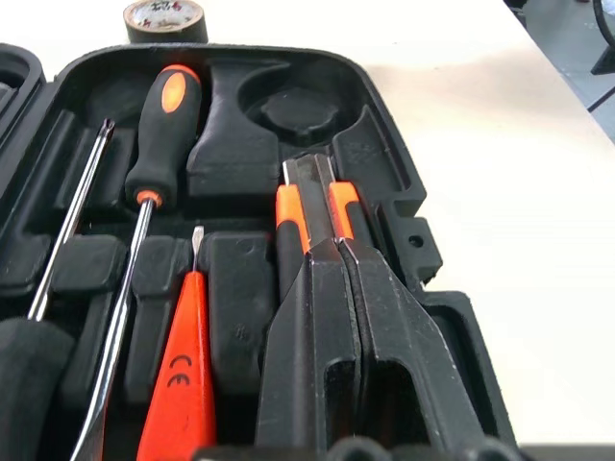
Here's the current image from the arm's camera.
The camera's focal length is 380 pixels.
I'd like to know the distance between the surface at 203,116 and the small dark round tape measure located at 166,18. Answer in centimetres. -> 11.8 centimetres or so.
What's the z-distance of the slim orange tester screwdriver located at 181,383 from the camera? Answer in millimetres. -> The slim orange tester screwdriver located at 181,383 sits about 91 millimetres away.
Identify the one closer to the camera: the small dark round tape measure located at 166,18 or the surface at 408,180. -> The surface at 408,180 is nearer the lens.
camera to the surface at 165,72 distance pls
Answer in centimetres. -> Depth: 17.5 centimetres.
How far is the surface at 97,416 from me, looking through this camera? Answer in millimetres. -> Depth: 89 millimetres.
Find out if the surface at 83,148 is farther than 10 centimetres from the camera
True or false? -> true
